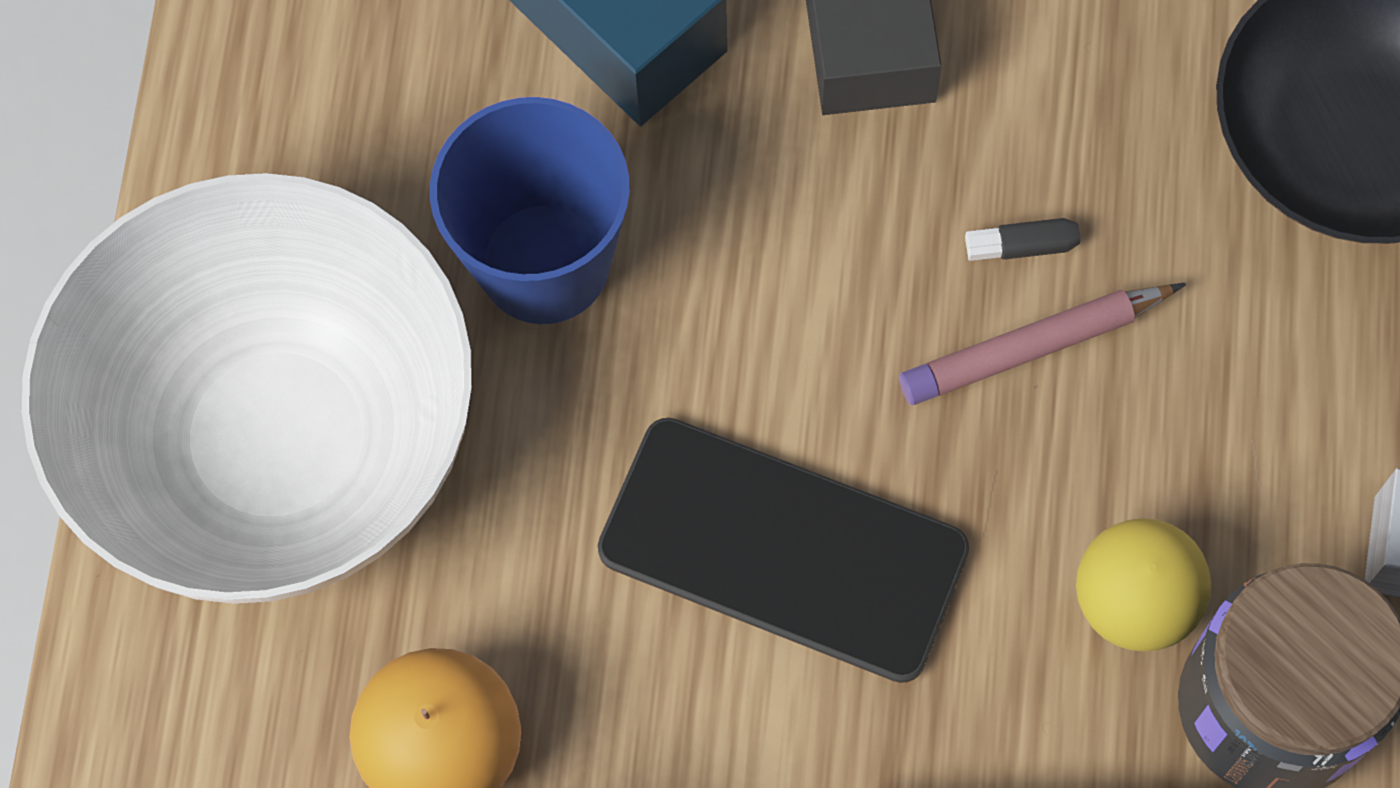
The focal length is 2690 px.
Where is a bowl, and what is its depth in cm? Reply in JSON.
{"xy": [247, 388], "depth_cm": 120.8}
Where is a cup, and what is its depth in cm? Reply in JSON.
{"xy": [532, 205], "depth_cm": 123.3}
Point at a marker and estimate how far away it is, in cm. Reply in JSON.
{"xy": [1030, 342], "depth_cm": 119.6}
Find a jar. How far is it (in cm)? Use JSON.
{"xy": [1293, 679], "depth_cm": 106.3}
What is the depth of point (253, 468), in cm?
119.6
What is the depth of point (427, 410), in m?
1.181
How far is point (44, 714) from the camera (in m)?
1.165
